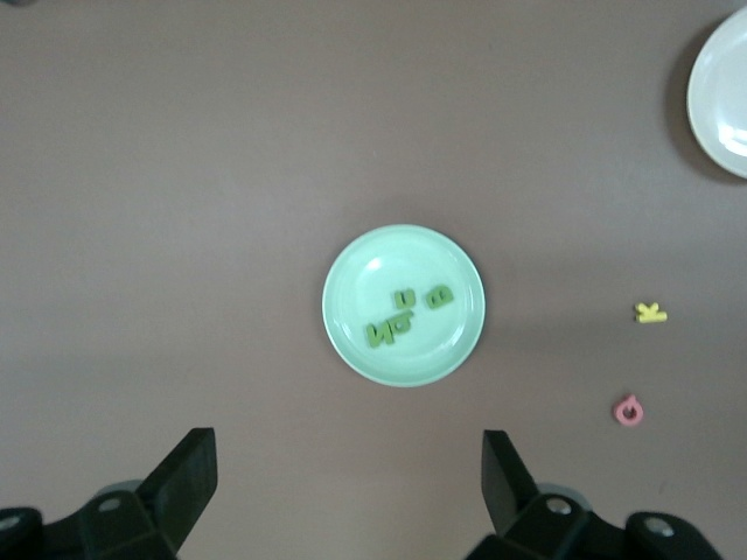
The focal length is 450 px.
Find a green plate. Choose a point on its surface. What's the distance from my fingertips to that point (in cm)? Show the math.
Where the fingertips would meet: pixel (348, 455), depth ~ 16.4 cm
Green plate: pixel (403, 298), depth ~ 57.7 cm
Ahead = object depth - fingertip depth = 57.7 - 16.4 = 41.3 cm
Right of the fingertips ~ 4.3 cm
Down from the fingertips ~ -4.6 cm
Straight-line distance = sqrt(ahead**2 + right**2 + down**2) = sqrt(41.3**2 + 4.3**2 + (-4.6)**2) = 41.8 cm
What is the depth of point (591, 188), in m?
0.554
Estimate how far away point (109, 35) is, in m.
0.575
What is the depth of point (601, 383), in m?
0.578
